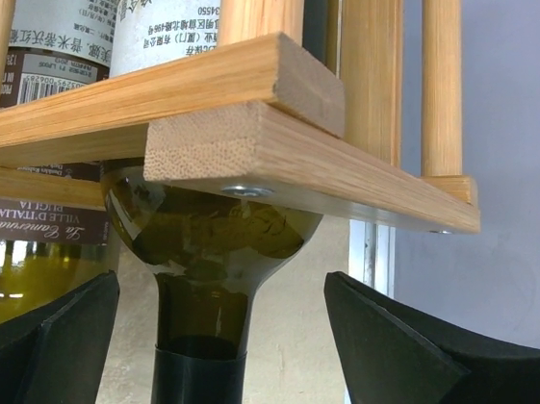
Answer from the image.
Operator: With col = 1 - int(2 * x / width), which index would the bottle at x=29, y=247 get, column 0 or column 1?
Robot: column 1
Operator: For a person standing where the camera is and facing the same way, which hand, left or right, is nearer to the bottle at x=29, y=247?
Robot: left
